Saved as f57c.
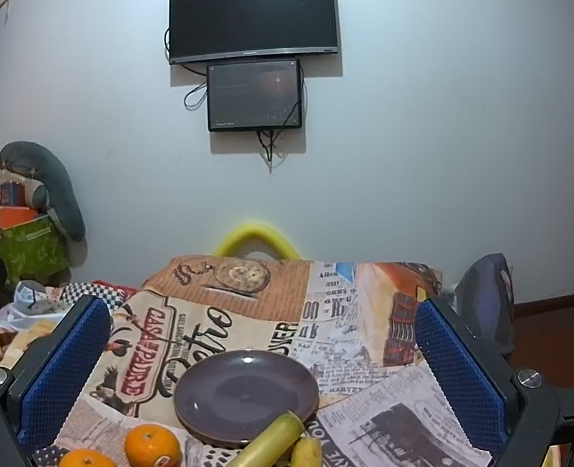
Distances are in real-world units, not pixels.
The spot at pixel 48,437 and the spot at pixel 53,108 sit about 197cm from each other.
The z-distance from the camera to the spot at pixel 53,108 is 151cm.
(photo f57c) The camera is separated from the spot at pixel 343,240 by 160cm.
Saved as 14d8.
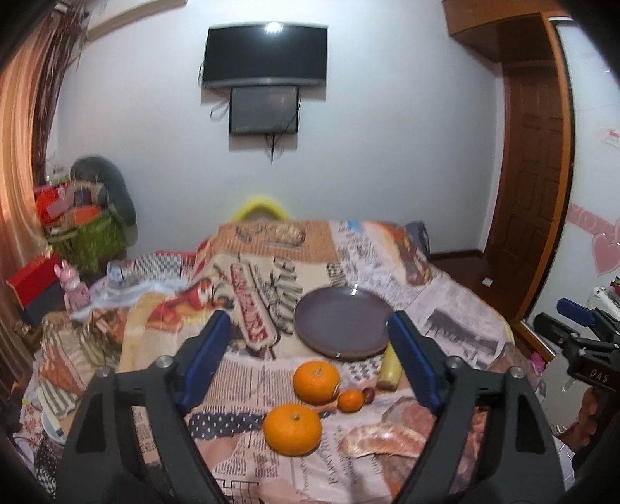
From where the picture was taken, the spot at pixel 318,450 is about 20cm away.
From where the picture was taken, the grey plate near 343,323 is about 43cm away.
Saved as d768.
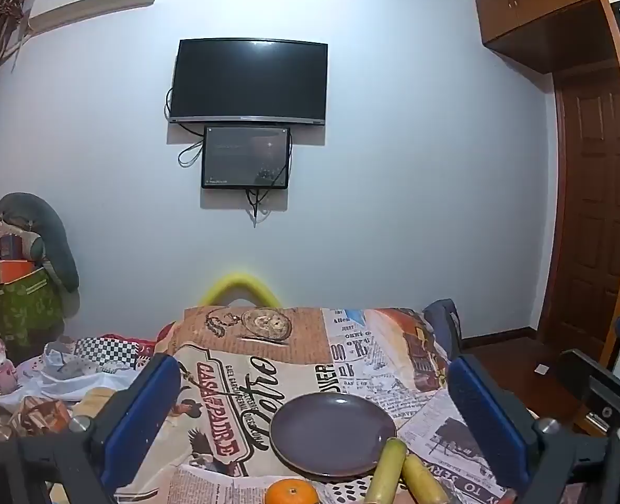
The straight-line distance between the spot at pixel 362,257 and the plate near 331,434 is 125cm.
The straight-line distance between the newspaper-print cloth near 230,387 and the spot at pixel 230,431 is 14cm.
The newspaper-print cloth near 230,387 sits 57cm from the camera.
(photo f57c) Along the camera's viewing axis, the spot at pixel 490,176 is 148cm out.
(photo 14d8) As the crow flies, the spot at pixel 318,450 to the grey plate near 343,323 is 25cm.
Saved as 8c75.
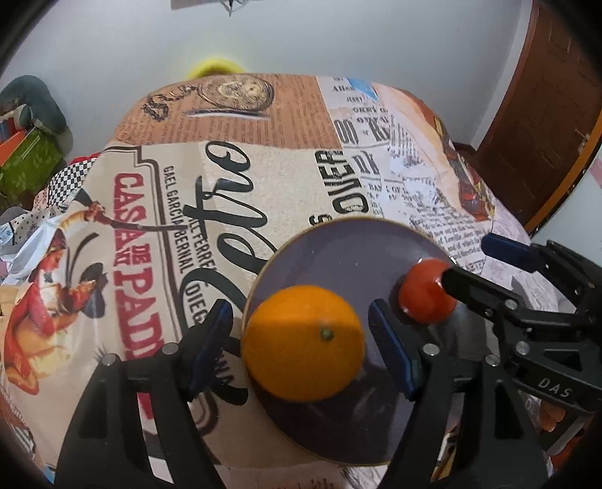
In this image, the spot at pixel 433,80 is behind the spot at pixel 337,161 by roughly 75cm.
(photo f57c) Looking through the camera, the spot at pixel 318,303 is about 75cm away.
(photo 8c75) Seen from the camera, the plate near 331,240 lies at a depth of 18cm.
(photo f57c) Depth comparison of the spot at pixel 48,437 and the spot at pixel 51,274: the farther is the spot at pixel 51,274.
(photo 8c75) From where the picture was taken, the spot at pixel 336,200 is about 24cm away.
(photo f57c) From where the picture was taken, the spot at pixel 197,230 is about 163cm away.
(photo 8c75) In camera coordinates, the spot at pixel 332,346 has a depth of 10cm.
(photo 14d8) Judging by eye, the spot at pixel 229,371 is 31cm from the camera.
